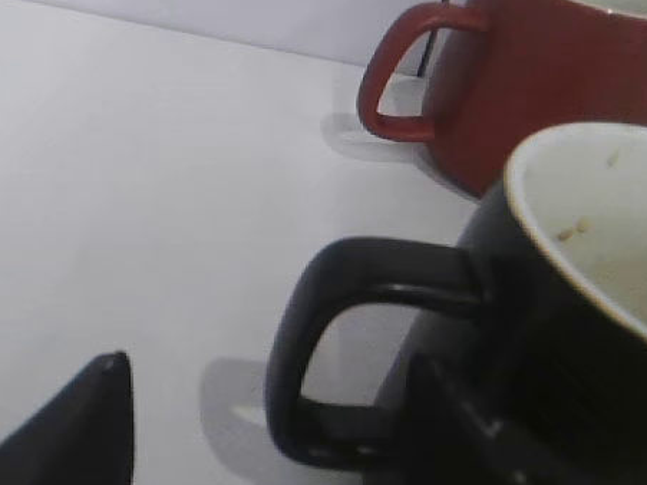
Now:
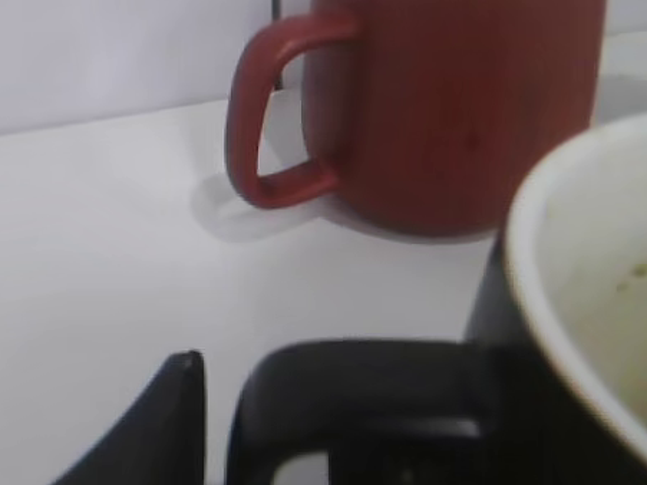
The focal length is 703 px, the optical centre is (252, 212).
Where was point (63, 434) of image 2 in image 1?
[194, 214]
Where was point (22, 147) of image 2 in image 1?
[214, 50]
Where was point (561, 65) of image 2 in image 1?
[629, 99]
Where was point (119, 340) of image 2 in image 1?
[244, 182]
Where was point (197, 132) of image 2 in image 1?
[343, 82]
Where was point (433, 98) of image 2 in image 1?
[524, 92]
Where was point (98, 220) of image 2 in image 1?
[252, 111]
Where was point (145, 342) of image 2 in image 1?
[261, 188]
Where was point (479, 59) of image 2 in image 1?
[567, 73]
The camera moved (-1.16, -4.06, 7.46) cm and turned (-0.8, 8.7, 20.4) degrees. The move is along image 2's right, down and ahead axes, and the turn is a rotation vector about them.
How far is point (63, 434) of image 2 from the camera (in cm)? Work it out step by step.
In image 1: (194, 214)
Lens distortion: small
With the camera's turn undone = (194, 214) rotated by (0.8, -8.7, -20.4) degrees = (89, 244)
Parallax in y = 244 - 434 = -190 px
Pixels from centre = 244 - 212 = 32 px
Depth = (focal length × move down - pixels from centre × move ahead) / parallax = (703 × (-4.06) - 32 × 7.46) / (-190) = (-2854.18 - 238.72) / (-190) = -3092.9 / (-190) = 16.3 cm
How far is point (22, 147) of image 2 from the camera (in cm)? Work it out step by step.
In image 1: (214, 50)
Lens distortion: small
With the camera's turn undone = (214, 50) rotated by (0.8, -8.7, -20.4) degrees = (49, 79)
Parallax in y = 79 - 147 = -68 px
Pixels from centre = 79 - 212 = -133 px
Depth = (focal length × move down - pixels from centre × move ahead) / parallax = (703 × (-4.06) - (-133) × 7.46) / (-68) = (-2854.18 - (-992.18)) / (-68) = -1862 / (-68) = 27.4 cm
